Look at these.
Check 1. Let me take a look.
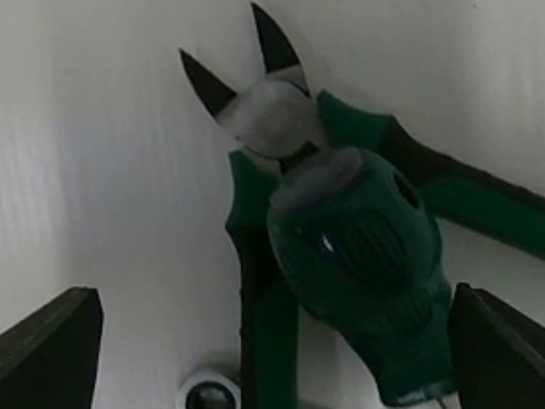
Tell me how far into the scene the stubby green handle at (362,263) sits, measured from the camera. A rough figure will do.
It's roughly 15 cm from the lens.

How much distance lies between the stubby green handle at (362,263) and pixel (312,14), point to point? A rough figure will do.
It's about 7 cm.

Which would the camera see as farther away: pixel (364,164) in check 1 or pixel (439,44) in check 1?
Pixel (439,44) in check 1 is deeper.

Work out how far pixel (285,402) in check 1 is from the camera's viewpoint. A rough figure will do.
Around 18 cm.

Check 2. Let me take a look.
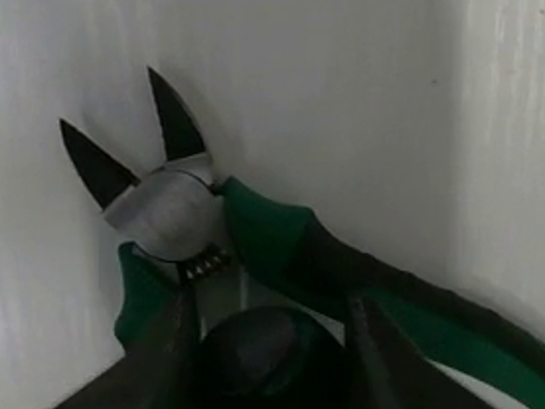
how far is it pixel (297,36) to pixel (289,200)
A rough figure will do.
Looks like 3 cm.

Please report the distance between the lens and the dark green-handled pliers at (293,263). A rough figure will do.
Maybe 15 cm.

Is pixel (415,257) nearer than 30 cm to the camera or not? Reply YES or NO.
YES

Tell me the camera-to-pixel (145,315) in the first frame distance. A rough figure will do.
Somewhere near 20 cm.

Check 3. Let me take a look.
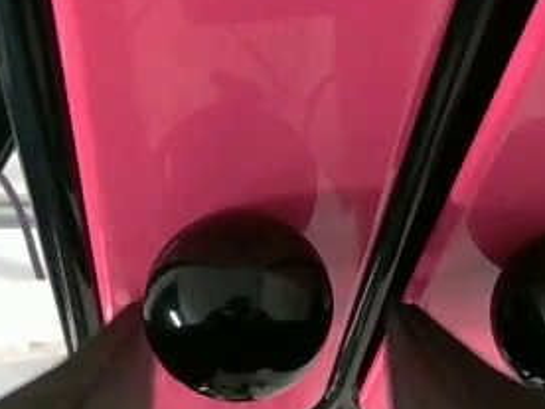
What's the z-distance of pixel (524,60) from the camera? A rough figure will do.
Roughly 10 cm from the viewpoint.

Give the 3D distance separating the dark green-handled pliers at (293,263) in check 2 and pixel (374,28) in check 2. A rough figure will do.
5 cm

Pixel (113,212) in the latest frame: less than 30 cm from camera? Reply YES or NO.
YES

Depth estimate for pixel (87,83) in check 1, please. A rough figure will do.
19 cm.

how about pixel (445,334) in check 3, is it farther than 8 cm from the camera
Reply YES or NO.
YES

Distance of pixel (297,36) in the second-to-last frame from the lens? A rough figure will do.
Looks like 15 cm.

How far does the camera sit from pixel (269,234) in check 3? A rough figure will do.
12 cm or so.

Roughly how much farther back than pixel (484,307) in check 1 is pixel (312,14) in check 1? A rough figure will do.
Around 5 cm, I think.

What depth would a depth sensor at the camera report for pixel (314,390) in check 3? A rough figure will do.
18 cm from the camera.

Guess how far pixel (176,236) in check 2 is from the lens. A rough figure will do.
Estimated at 15 cm.

